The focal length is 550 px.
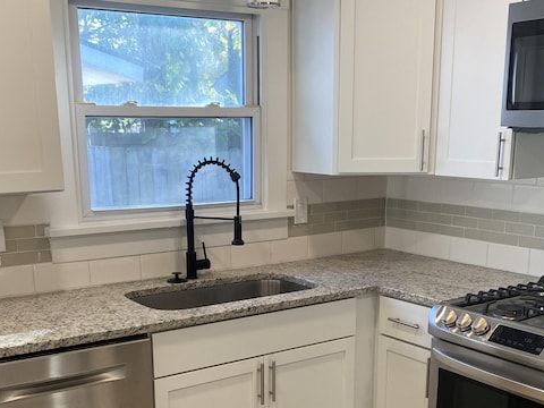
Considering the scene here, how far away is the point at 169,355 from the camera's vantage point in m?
1.81

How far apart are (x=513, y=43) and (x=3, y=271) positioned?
6.62 ft

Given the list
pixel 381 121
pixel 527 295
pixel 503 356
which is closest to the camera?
pixel 503 356

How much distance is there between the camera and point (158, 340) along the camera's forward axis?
70.1 inches

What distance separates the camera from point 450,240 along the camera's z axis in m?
2.64

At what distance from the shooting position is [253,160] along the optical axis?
2.55m

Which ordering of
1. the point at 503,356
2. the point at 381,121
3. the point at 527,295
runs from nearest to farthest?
the point at 503,356
the point at 527,295
the point at 381,121

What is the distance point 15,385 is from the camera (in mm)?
1573

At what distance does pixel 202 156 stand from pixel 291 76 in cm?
56

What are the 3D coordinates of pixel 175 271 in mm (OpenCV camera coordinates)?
(-418, 291, 2376)

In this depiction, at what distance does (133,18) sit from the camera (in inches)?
88.0

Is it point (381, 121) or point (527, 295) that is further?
point (381, 121)

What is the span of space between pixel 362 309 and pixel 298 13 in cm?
133

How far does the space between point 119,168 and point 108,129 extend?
16cm

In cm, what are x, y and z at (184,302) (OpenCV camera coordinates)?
(-36, 40, 227)

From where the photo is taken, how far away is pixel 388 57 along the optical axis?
2294 millimetres

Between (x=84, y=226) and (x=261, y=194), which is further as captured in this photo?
(x=261, y=194)

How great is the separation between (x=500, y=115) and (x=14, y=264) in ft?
6.21

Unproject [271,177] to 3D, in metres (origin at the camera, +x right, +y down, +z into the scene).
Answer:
(0.00, -0.12, 2.57)

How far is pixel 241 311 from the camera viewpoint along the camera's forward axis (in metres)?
1.92

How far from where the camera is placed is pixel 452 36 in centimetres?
221

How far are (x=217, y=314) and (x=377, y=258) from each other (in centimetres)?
110

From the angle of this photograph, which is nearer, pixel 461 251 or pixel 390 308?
pixel 390 308
